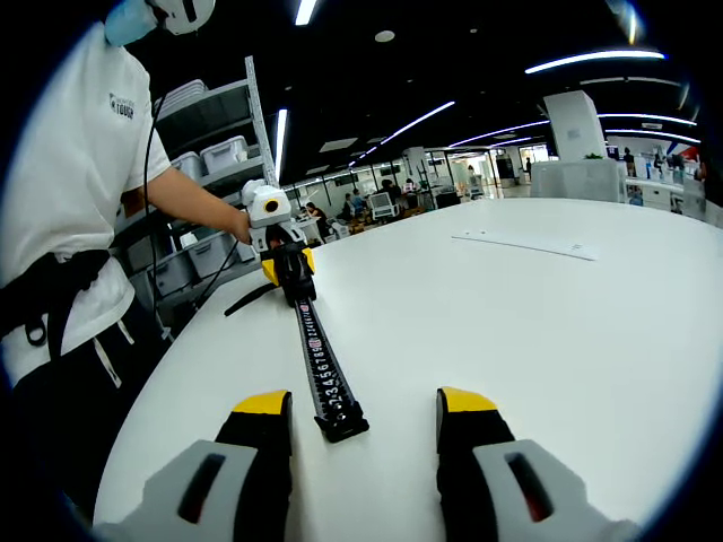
Relative to the camera, the spot at (490, 289) sits at a depth of 22.2 centimetres.
Relative to the camera, the spot at (551, 299) sits at a depth of 16.8 centimetres.
Relative to the camera, the spot at (559, 328) sits at a depth of 13.4 centimetres.
Relative to the camera, the spot at (531, 256) sits at a depth of 26.5 centimetres.
Relative to the camera, the spot at (459, 373) sits at a depth of 13.6 centimetres.
Relative to the camera, the spot at (176, 260) sits at a depth of 118.6 centimetres.
Relative to the camera, the spot at (551, 154) sits at a depth of 347.0 centimetres.
The Euclidean distance from the spot at (459, 373) to the spot at (551, 299) measures 12.1 centimetres.
